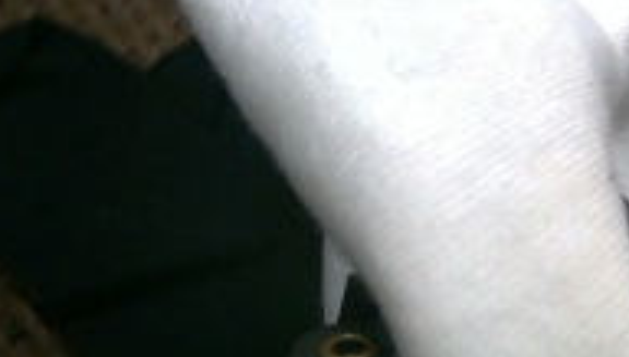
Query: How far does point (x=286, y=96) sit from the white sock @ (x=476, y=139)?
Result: Around 2.0 cm.
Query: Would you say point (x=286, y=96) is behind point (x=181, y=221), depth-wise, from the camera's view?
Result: No.
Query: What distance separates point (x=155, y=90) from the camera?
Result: Roughly 28.4 cm from the viewpoint.
